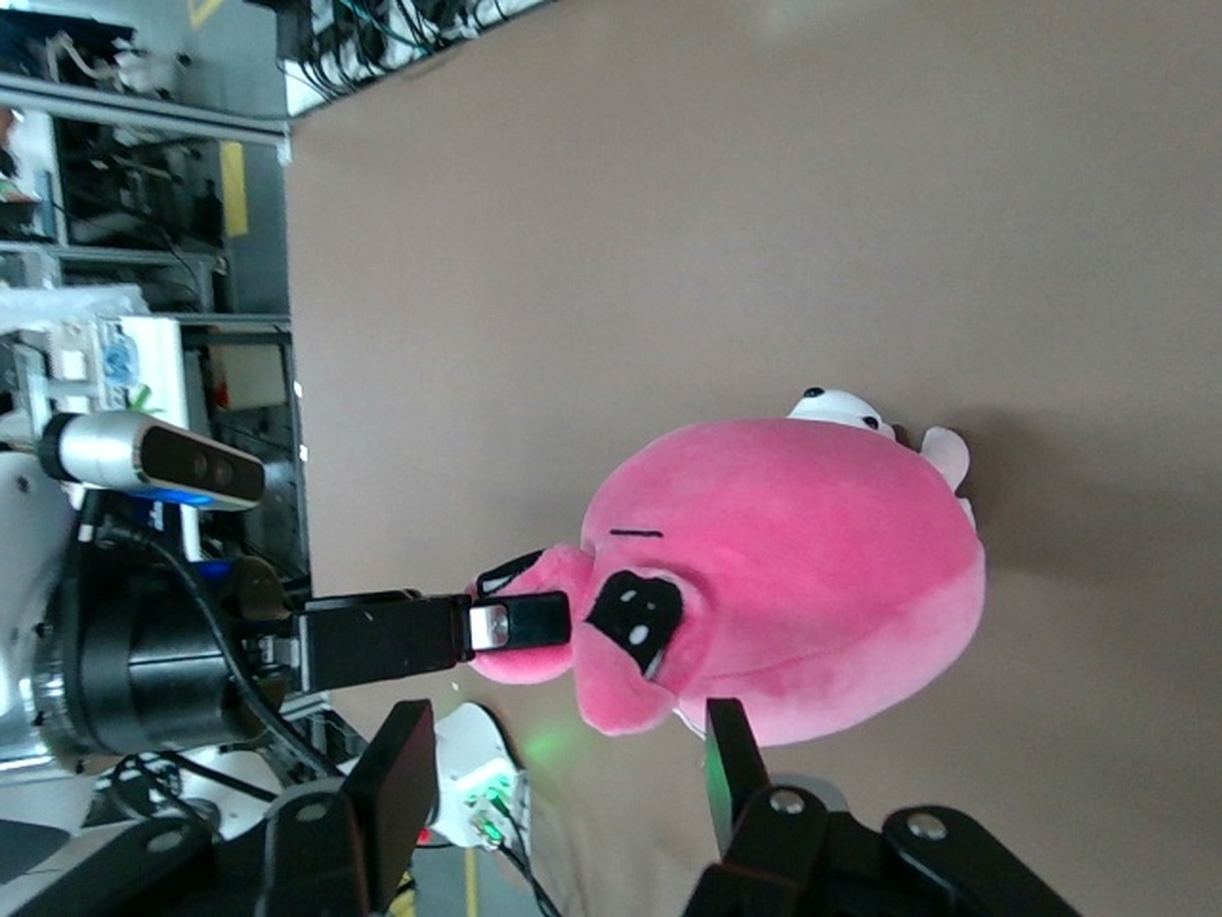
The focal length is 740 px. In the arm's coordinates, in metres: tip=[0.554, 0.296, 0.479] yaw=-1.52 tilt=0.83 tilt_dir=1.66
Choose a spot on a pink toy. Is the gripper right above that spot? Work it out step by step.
Pink toy: at (787, 564)
Where the gripper would land: (900, 578)
Offset right in the image: about -0.025 m
Offset up in the image: about 0.008 m
Image right, in the arm's axes = (cos(yaw), sin(yaw)) = (cos(-1.52), sin(-1.52)) = (0.051, -0.999)
Image up, in the arm's axes = (-sin(yaw), cos(yaw)) = (0.999, 0.051)
Move = offset right * image right + offset up * image up = -0.025 * (0.051, -0.999) + 0.008 * (0.999, 0.051) = (0.007, 0.025) m
Target = tip + move = (0.554, 0.296) + (0.007, 0.025) = (0.561, 0.321) m
Length of the move = sqrt(0.007^2 + 0.025^2) = 0.026 m
Lined up (within 0.02 m)? 0.026 >= 0.02, so no
